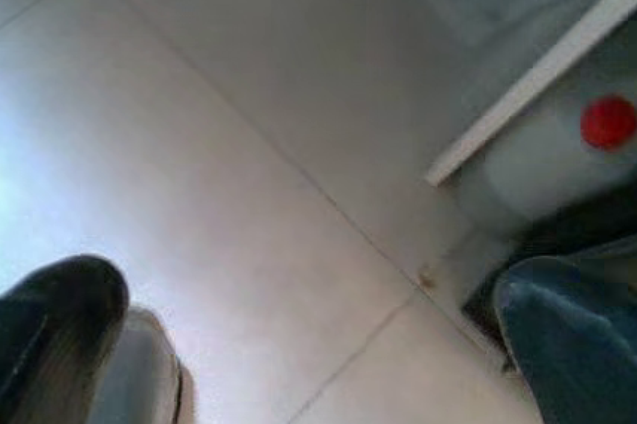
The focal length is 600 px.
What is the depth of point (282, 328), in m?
0.686
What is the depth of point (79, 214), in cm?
67.3
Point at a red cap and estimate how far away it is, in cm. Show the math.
Location: (605, 125)
Edges: (594, 100), (622, 144)
Size in pixels = sqrt((622 - 594)**2 + (144 - 100)**2) = 52 px
Actual size ~ 4.4 cm
Distance = focal length * actual size / size in pixels = 600 * 4.4 / 52 = 50.8 cm
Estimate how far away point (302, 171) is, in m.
0.727
